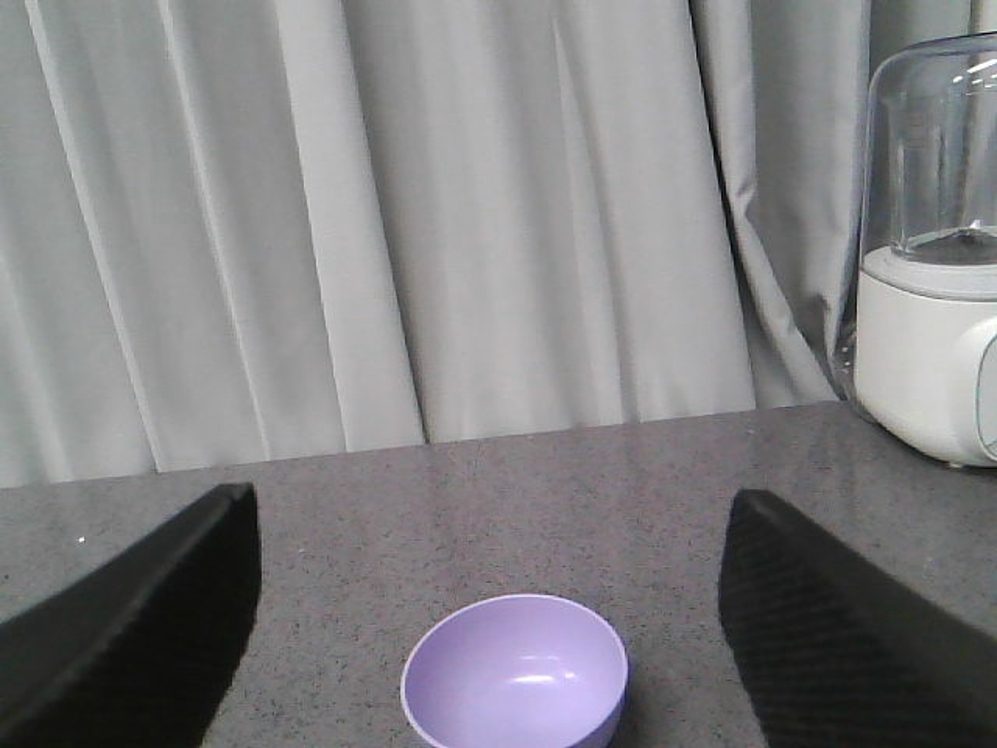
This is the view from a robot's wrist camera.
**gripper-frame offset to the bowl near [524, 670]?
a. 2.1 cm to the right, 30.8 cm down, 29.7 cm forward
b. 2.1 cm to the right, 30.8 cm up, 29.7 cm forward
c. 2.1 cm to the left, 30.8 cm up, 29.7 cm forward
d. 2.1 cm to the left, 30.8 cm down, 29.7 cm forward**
a

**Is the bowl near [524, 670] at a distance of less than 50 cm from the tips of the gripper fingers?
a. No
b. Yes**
b

